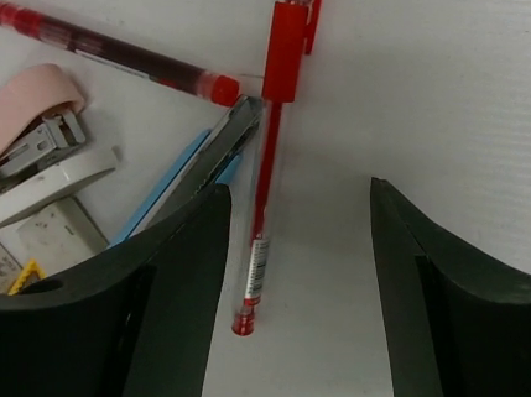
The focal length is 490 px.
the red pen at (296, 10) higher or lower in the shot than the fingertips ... higher
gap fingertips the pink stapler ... 10 cm
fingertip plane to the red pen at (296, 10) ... 4 cm
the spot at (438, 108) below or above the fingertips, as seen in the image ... above
